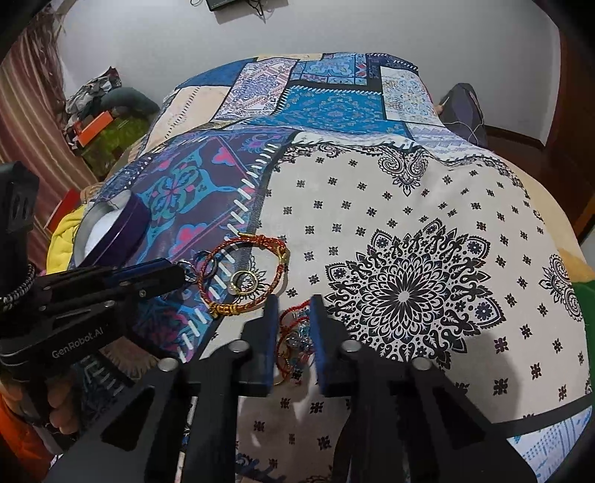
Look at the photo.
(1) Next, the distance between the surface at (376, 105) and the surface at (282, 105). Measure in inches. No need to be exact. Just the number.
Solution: 8
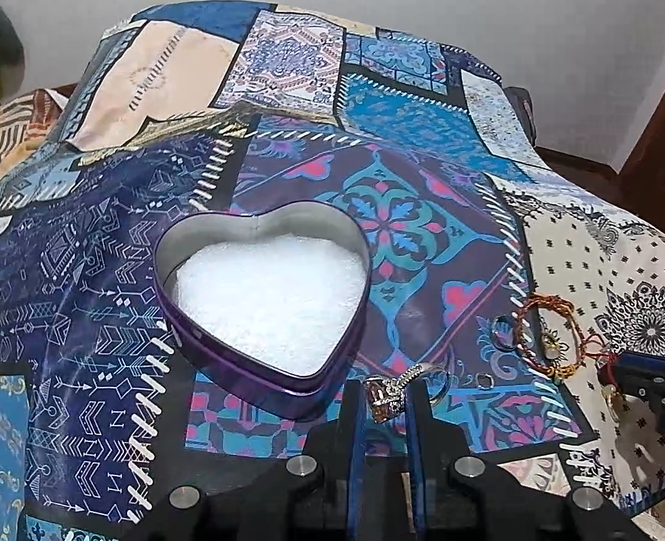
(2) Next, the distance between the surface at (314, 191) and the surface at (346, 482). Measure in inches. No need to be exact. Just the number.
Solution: 7
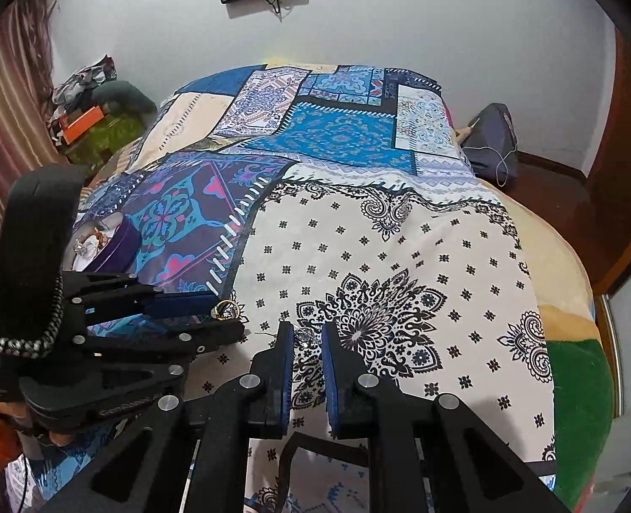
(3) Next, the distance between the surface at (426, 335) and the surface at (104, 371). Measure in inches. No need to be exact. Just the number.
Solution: 6
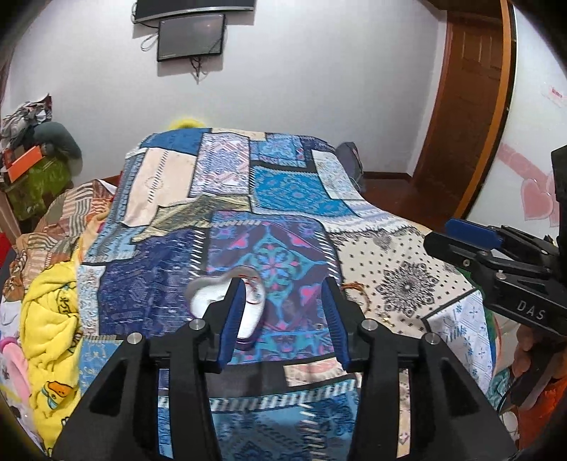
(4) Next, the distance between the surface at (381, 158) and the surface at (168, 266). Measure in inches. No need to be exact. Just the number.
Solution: 78
